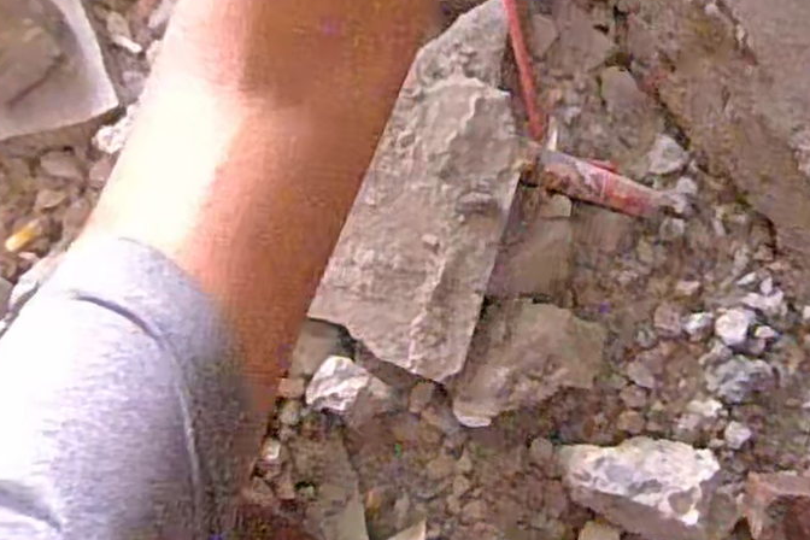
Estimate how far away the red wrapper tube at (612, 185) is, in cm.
61.9
